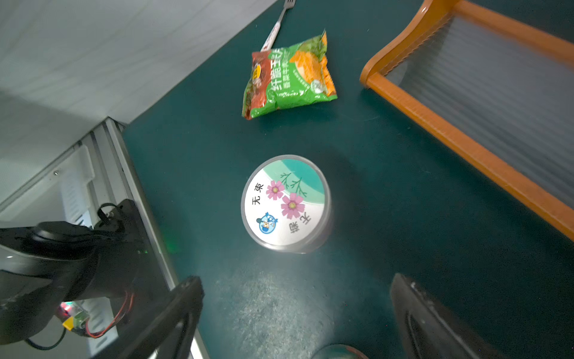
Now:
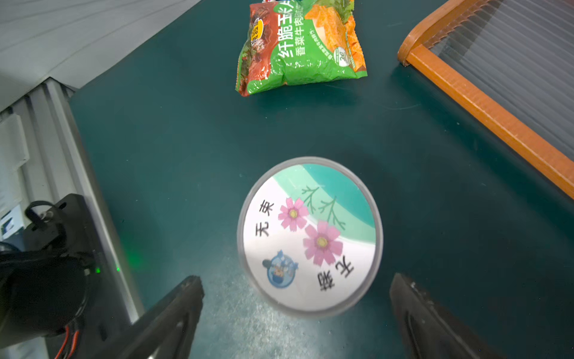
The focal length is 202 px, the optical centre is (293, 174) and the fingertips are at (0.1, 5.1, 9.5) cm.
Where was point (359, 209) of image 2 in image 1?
[315, 184]
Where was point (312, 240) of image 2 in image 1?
[286, 204]
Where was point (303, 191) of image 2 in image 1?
[281, 176]
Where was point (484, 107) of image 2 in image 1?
[421, 114]
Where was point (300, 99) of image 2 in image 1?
[290, 119]
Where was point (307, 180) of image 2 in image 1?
[284, 169]
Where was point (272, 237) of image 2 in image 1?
[262, 204]
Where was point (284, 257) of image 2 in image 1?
[269, 215]
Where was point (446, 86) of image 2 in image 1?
[394, 101]
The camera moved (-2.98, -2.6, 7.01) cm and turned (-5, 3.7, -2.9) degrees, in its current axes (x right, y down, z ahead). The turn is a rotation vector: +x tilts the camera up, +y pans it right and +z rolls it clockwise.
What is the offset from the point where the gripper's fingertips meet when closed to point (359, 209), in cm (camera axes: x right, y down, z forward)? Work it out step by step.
Match in image 1: (315, 184)
Lens distortion: small
With the camera's turn undone = (315, 184) rotated by (5, -3.7, 2.9) degrees = (302, 167)
Disparity in x = 302 - 359 = -57 px
Pixels from centre = 302 - 293 = 9 px
Depth = (focal length × move right - pixels from centre × move ahead) / disparity = (202 × (-2.98) - 9 × 7.01) / (-57) = (-601.96 - 63.09) / (-57) = -665.05 / (-57) = 11.7 cm
Right of the camera = (x - centre x) × depth / focal length = (359 - 293) × 11.7 / 202 = 3.8 cm
Down from the camera = (y - centre y) × depth / focal length = (209 - 174) × 11.7 / 202 = 2.0 cm
From the fingertips = (right, down, depth) - fingertips = (3.8, 2.0, 11.7) - (0.1, 5.1, 9.5) = (3.7, -3.1, 2.2) cm
Between the fingers? no
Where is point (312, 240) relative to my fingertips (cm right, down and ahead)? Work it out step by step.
Match in image 1: (286, 204)
Lens distortion: small
With the camera's turn undone = (286, 204) rotated by (5, -3.7, 2.9) degrees = (272, 186)
Disparity in y = 186 - 240 = -54 px
Pixels from centre = 186 - 174 = 12 px
Depth = (focal length × move down - pixels from centre × move ahead) / disparity = (202 × (-2.6) - 12 × 7.01) / (-54) = (-525.2 - 84.12) / (-54) = -609.32 / (-54) = 11.3 cm
Right of the camera ≈ 1.0 cm
Down from the camera ≈ 3.4 cm
From the fingertips = (right, down, depth) - fingertips = (1.0, 3.4, 11.3) - (0.1, 5.1, 9.5) = (0.9, -1.7, 1.8) cm
Between the fingers? no
